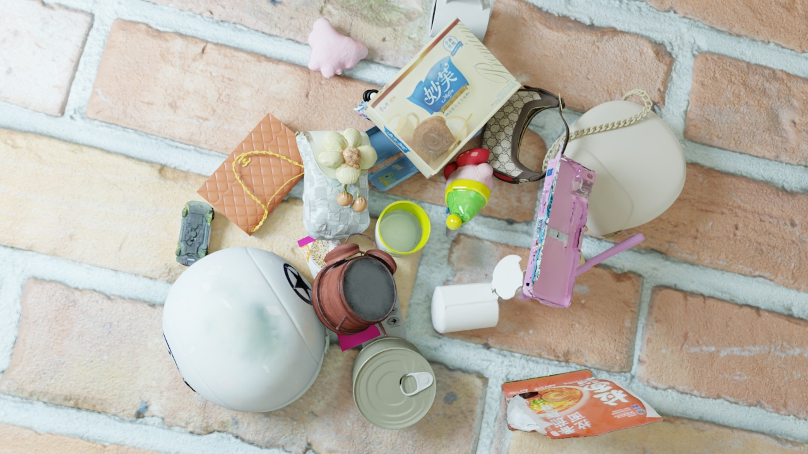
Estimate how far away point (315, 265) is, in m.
0.932
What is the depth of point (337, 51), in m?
0.949
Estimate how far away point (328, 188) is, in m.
0.839
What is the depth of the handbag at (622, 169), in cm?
98.7
